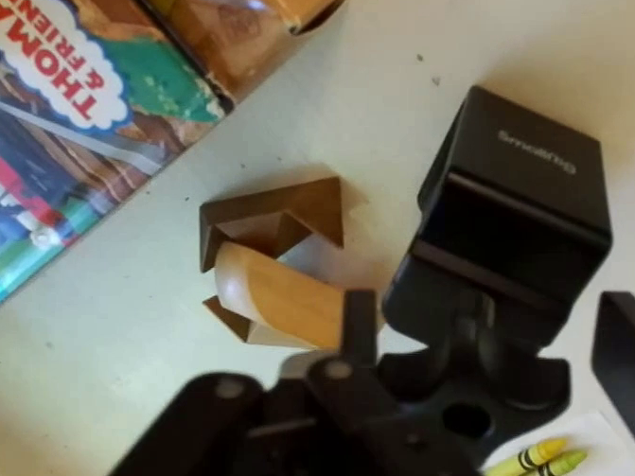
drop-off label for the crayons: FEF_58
**Is point (597, 263) farther from the camera than point (449, 435)?**
Yes.

**Camera-wise, point (100, 256) or point (429, 306), which is closer?**
Point (429, 306).

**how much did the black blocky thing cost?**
can't tell from the photo

**What's the camera's distance to point (612, 7)?**
20.5 cm.

**From where this photo was taken, how far away is the spot near (529, 199)?**
17.2 cm.

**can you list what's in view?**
there's a colourful thomas & friends item, a folded brown piece, a smooth tan piece, a black smallrig block, a couple of crayons and some black gripper parts on a pale surface.

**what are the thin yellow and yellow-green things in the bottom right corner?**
they look like crayons

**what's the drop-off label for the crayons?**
FEF_58

